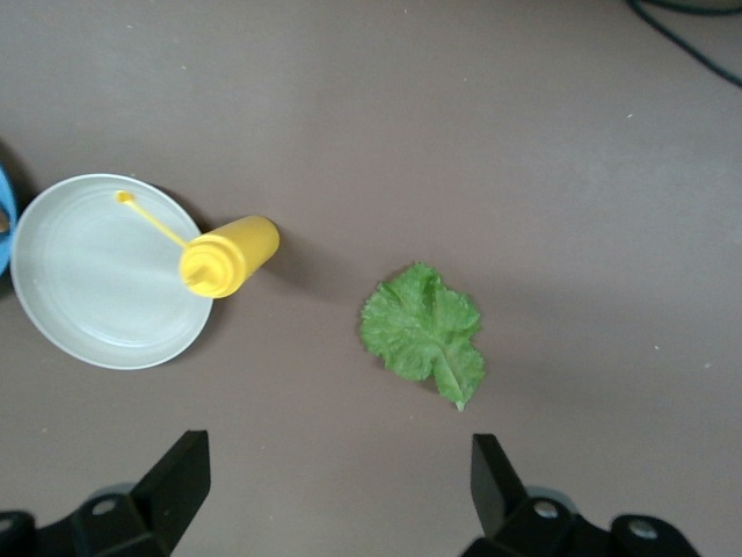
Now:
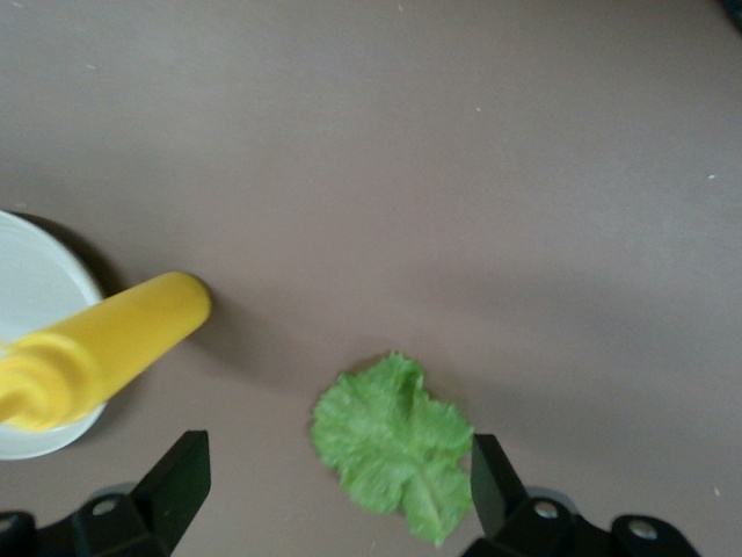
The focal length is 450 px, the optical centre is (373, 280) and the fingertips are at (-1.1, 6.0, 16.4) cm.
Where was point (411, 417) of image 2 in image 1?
[434, 309]
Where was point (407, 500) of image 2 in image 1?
[436, 371]
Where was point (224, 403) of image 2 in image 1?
[292, 315]
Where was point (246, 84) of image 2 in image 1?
[297, 71]
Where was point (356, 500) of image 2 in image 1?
[399, 374]
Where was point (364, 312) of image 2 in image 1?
[393, 234]
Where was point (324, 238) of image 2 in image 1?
[360, 181]
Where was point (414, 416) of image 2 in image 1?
[436, 306]
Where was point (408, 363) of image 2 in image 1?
[428, 270]
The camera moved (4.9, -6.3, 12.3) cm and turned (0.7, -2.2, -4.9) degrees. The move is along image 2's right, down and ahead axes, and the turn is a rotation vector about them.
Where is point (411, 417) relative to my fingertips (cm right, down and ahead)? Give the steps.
In image 1: (434, 309)
Lens distortion: small
With the camera's turn undone = (434, 309) rotated by (-0.7, 2.2, 4.9) degrees = (449, 321)
Disparity in y = 321 - 417 = -96 px
Pixels from centre = 321 - 280 = 41 px
Depth = (focal length * move down - pixels from centre * move ahead) / disparity = (450 * (-6.3) - 41 * 12.3) / (-96) = (-2835 - 504.3) / (-96) = -3339.3 / (-96) = 34.8 cm
Right of the camera = (x - centre x) * depth / focal length = (411 - 373) * 34.8 / 450 = 2.9 cm
Down from the camera = (y - centre y) * depth / focal length = (417 - 280) * 34.8 / 450 = 10.6 cm
Offset = (right, down, depth) - fingertips = (2.9, 10.6, 34.8) - (-1.1, 6.0, 16.4) = (4.0, 4.6, 18.4) cm
Between the fingers? no
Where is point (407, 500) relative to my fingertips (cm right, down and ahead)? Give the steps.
In image 1: (436, 371)
Lens distortion: small
With the camera's turn undone = (436, 371) rotated by (-0.7, 2.2, 4.9) degrees = (446, 383)
Disparity in y = 383 - 500 = -117 px
Pixels from centre = 383 - 280 = 103 px
Depth = (focal length * move down - pixels from centre * move ahead) / disparity = (450 * (-6.3) - 103 * 12.3) / (-117) = (-2835 - 1266.9) / (-117) = -4101.9 / (-117) = 35.1 cm
Right of the camera = (x - centre x) * depth / focal length = (407 - 373) * 35.1 / 450 = 2.7 cm
Down from the camera = (y - centre y) * depth / focal length = (500 - 280) * 35.1 / 450 = 17.2 cm
Offset = (right, down, depth) - fingertips = (2.7, 17.2, 35.1) - (-1.1, 6.0, 16.4) = (3.8, 11.2, 18.7) cm
Between the fingers? no
